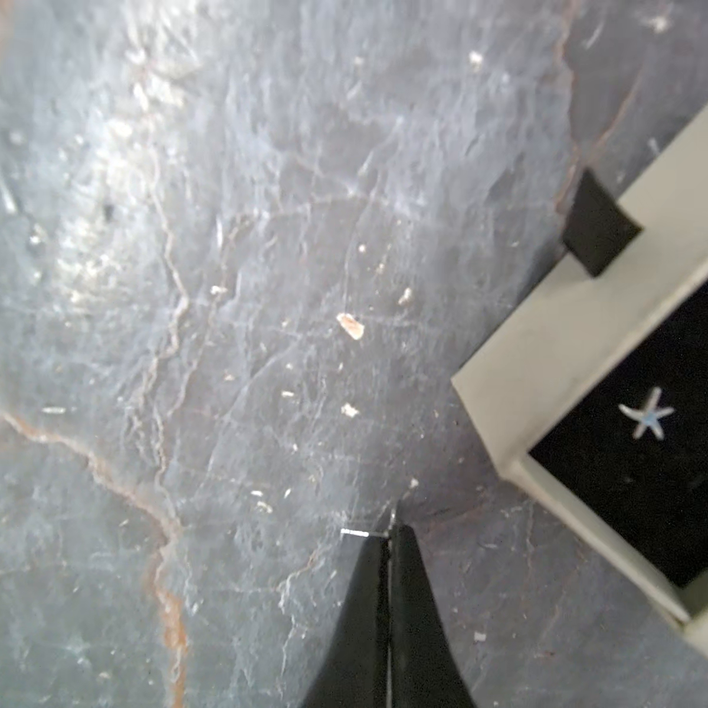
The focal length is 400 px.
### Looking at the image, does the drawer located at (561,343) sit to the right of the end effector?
Yes.

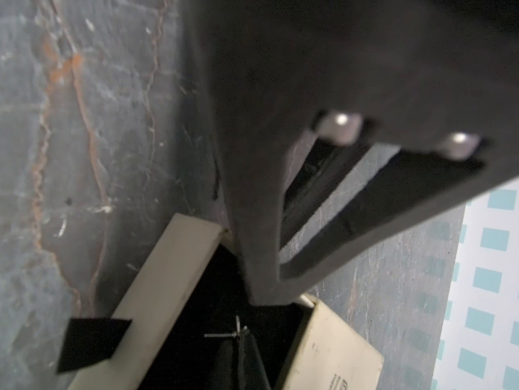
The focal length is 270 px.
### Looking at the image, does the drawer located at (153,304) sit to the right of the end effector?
No.

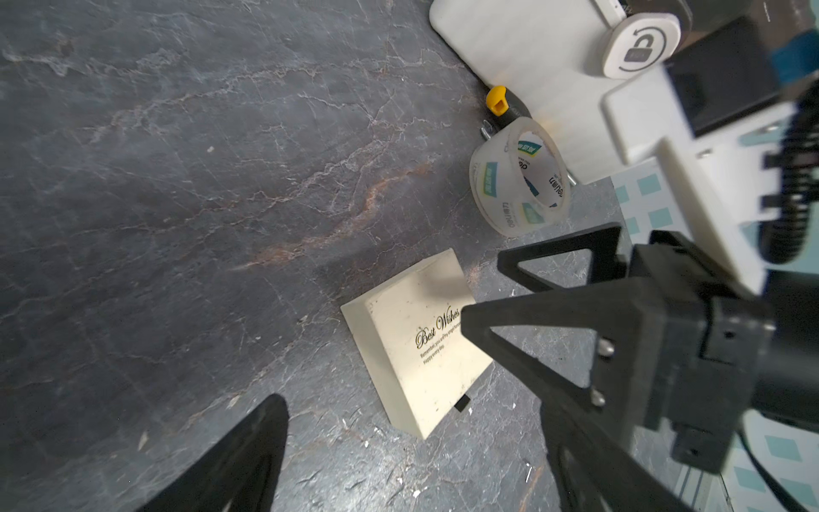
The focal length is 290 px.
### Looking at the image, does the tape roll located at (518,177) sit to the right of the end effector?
Yes.

